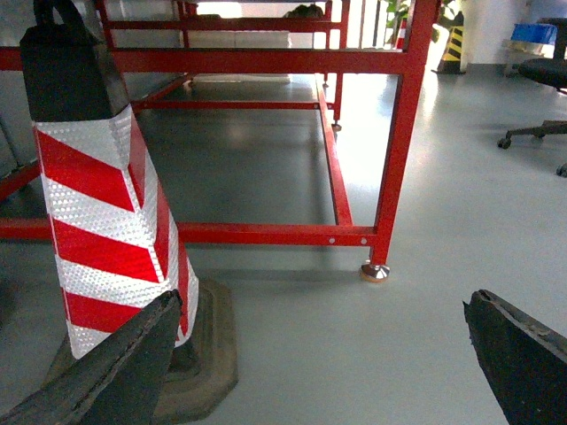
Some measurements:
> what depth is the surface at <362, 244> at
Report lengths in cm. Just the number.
91.3
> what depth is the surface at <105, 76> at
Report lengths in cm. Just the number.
47.8
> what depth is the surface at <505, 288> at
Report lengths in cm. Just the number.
94.3
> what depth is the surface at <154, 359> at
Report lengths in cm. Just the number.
8.3
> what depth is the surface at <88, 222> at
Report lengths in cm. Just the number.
52.3
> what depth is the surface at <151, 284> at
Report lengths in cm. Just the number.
58.3
